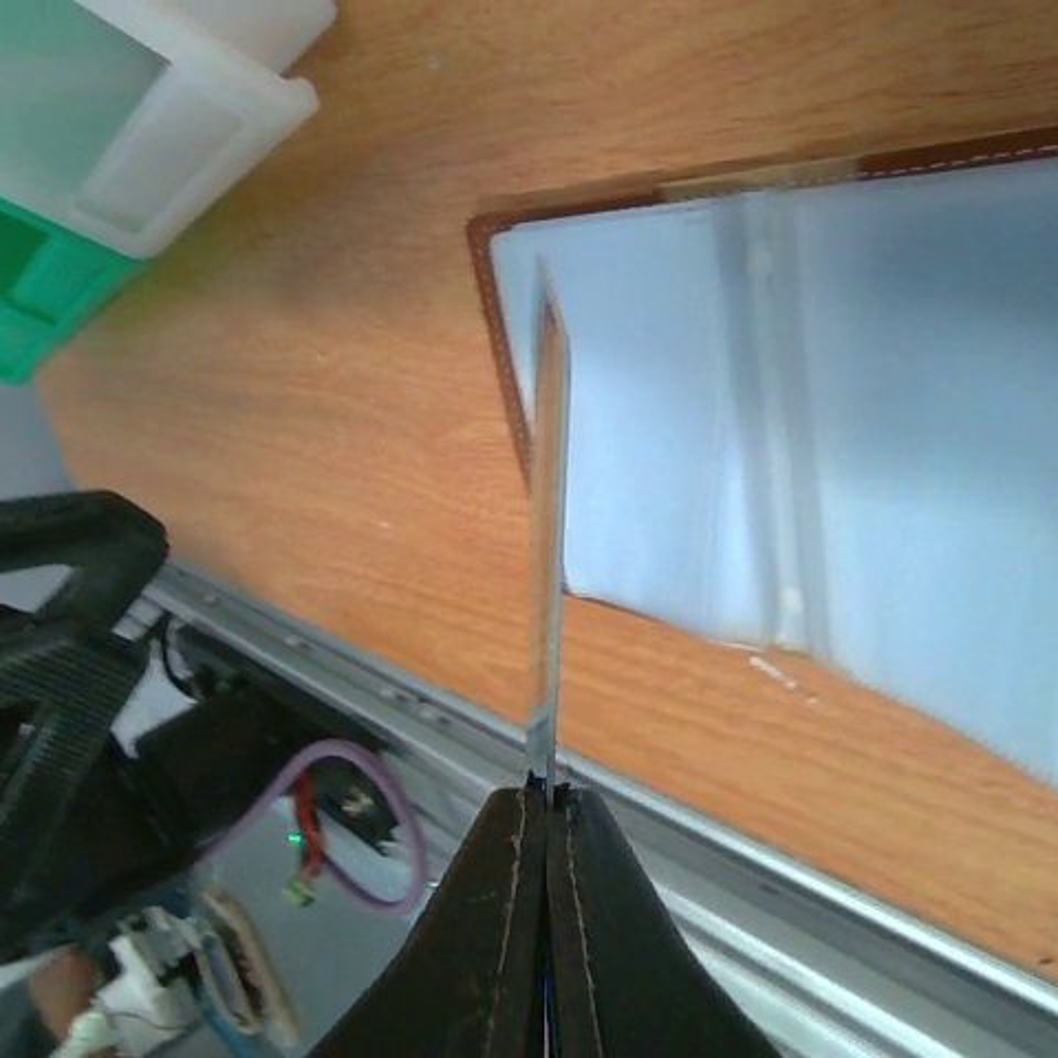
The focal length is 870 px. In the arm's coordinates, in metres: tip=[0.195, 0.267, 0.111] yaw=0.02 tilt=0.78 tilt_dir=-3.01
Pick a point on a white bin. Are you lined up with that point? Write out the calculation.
White bin: pixel (69, 93)
Going straight down, the gripper lands at: (908, 534)
Error right in the image ≈ -0.269 m
Error up in the image ≈ 0.059 m
Image right, in the arm's axes = (cos(yaw), sin(yaw)) = (cos(0.02), sin(0.02)) = (1.000, 0.020)
Image up, in the arm's axes = (-sin(yaw), cos(yaw)) = (-0.020, 1.000)
Move = error right · image right + error up · image up = -0.269 · (1.000, 0.020) + 0.059 · (-0.020, 1.000) = (-0.270, 0.054) m
Target = tip + move = (0.195, 0.267) + (-0.270, 0.054) = (-0.075, 0.321) m
Distance to move = √((-0.270)² + 0.054²) = 0.275 m
Lined up (within 0.02 m)? 0.275 ≥ 0.02, so no
